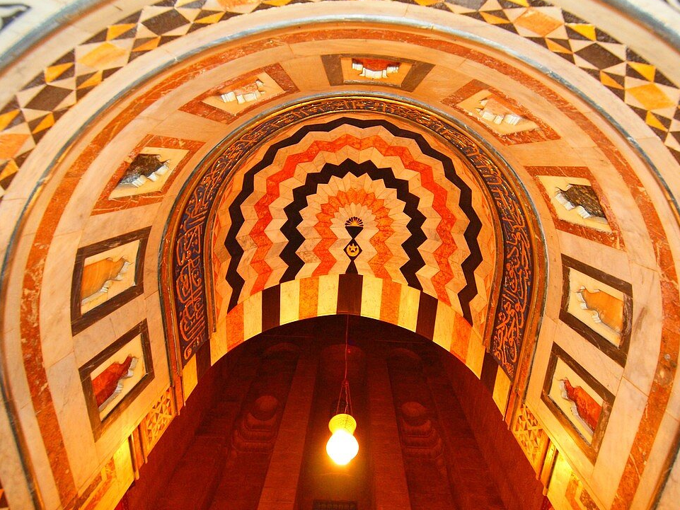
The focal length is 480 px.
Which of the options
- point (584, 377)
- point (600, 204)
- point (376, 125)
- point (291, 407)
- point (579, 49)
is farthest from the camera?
point (291, 407)

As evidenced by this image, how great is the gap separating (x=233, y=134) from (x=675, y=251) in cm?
275

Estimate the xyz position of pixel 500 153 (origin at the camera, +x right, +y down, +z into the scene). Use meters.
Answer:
(1.10, -0.70, 3.30)

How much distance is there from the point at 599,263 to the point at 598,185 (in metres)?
0.61

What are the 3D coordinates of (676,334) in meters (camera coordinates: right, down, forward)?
(1.65, 0.39, 2.32)

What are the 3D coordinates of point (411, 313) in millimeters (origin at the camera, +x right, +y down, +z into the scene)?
(816, 670, 5485)

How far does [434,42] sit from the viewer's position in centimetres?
217

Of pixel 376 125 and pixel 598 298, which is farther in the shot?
pixel 376 125

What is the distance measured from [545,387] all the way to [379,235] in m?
2.28

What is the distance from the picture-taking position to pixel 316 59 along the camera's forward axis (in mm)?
2605

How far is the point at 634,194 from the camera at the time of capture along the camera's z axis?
7.45 ft

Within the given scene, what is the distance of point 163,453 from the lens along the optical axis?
22.0 feet

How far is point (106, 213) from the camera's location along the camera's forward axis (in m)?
2.85

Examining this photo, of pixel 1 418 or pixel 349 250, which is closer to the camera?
pixel 1 418

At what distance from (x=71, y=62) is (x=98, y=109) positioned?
28 cm

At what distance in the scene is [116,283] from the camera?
3.30 m

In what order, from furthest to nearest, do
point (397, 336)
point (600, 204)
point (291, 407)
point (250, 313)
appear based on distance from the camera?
1. point (397, 336)
2. point (291, 407)
3. point (250, 313)
4. point (600, 204)

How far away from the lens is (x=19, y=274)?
232cm

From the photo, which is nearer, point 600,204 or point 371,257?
point 600,204

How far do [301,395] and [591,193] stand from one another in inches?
277

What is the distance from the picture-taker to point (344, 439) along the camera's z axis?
511 centimetres

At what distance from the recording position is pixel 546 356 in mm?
3647

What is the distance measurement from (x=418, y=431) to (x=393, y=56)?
7066mm
